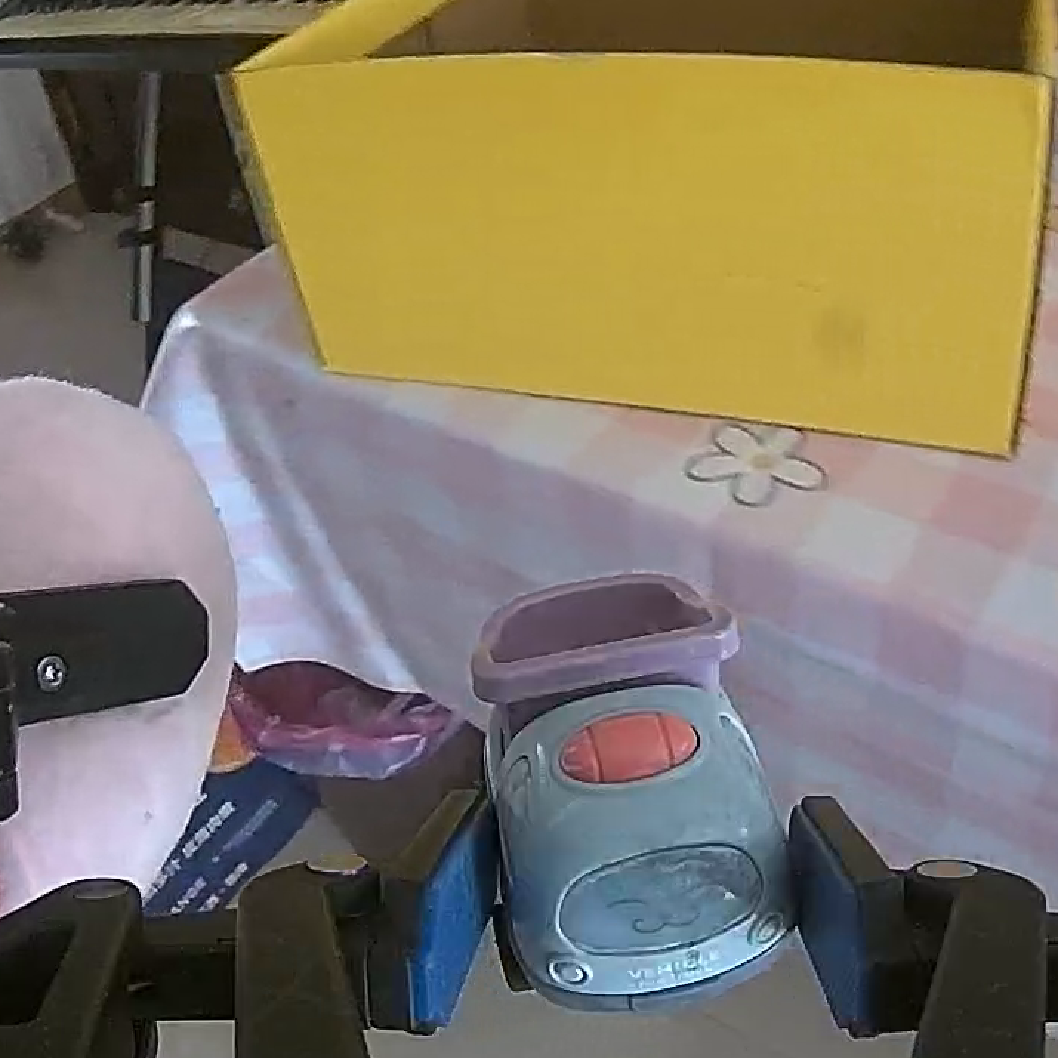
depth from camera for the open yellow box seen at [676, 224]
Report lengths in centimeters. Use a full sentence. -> The camera is separated from the open yellow box seen at [676, 224] by 28.8 cm.
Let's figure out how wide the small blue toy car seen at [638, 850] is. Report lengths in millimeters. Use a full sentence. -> In reality, the small blue toy car seen at [638, 850] is 31 mm wide.
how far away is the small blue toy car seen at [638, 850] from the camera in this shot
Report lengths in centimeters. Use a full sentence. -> From the lens, the small blue toy car seen at [638, 850] is about 11.5 cm away.
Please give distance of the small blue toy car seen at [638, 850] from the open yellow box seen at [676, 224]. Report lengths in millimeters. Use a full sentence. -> Measured in 3D, the distance from the small blue toy car seen at [638, 850] to the open yellow box seen at [676, 224] is 211 mm.
